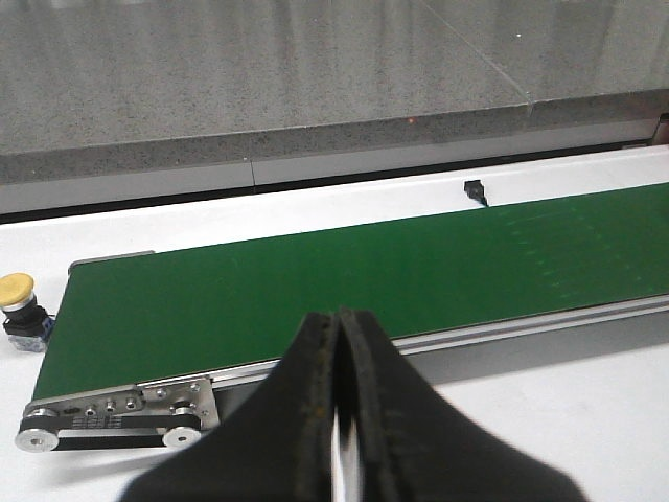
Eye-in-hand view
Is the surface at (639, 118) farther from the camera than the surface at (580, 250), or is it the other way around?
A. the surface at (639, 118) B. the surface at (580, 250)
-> A.
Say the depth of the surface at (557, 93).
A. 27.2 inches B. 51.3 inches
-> A.
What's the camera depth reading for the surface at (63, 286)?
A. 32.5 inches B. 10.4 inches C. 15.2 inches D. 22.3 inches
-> D.
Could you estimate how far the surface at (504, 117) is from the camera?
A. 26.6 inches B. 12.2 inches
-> A.
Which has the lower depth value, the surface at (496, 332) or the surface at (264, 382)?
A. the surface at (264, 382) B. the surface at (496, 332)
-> A.
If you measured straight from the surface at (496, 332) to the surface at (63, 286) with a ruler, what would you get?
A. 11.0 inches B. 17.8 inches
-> B.
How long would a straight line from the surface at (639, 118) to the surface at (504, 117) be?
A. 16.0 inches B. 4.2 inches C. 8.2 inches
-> C.
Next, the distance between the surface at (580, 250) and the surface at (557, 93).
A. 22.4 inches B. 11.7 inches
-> B.
